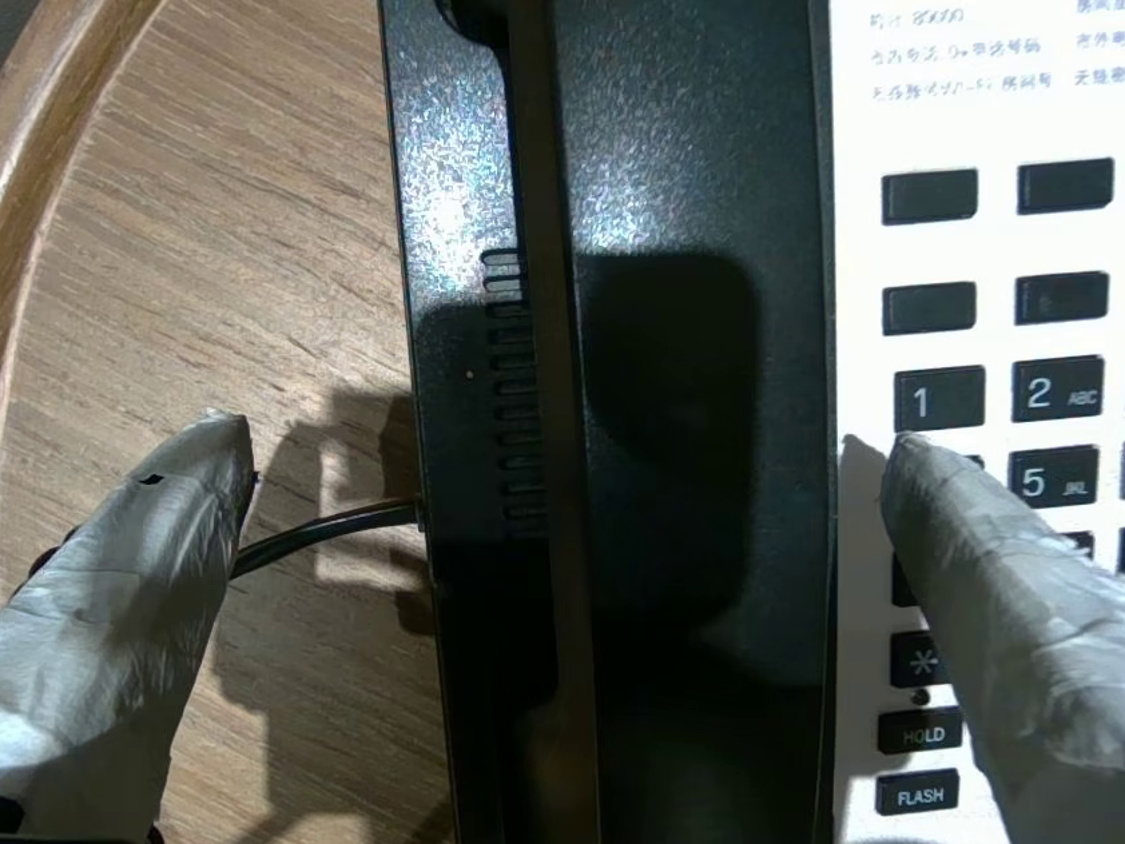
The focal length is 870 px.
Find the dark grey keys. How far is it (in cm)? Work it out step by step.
Pixel: (1073, 402)
Endpoints: (1012, 392), (1102, 385)
Apparent span = √((1102 - 1012)² + (392 - 385)²) = 90 px
Physical span ≈ 1.6 cm
Distance = focal length × physical span / apparent span = 870 × 1.6 / 90 = 15.5 cm
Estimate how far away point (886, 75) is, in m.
0.14
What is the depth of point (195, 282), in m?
0.17
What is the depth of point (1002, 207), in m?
0.14
